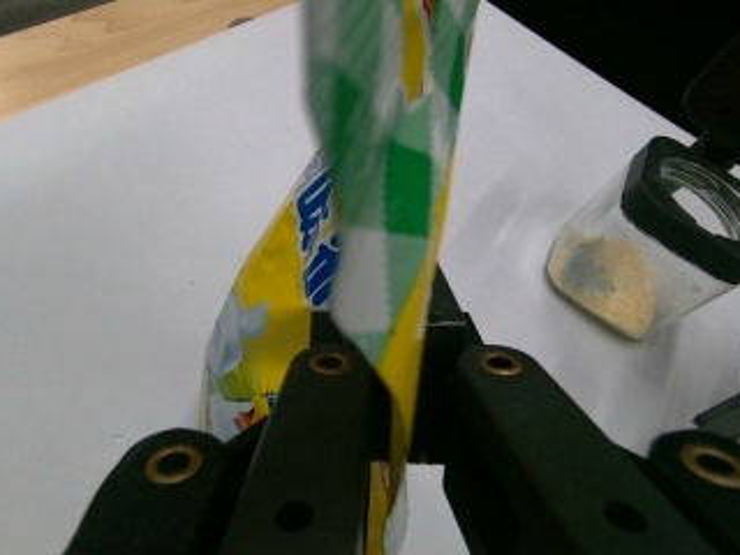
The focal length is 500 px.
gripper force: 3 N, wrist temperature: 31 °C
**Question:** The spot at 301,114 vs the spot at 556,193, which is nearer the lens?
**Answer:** spot at 301,114

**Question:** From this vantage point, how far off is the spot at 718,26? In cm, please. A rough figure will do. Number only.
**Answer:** 75

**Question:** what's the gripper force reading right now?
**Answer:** the gripper force is 3 N.

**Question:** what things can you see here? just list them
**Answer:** gripper, colorful bag, clear jar with tan contents, white surface, light wood

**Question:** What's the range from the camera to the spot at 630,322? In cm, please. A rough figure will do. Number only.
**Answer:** 30

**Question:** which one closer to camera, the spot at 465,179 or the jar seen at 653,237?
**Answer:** jar seen at 653,237

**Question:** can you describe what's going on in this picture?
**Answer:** a black gripper is holding a colorful yellow, green and white bag over a white surface. off to the right there's a clear container with a black rim and some tan powdery or grainy stuff inside. a strip of light wood shows at the top left, and the top right corner is dark.

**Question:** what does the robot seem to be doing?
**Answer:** gripping a packaged bag

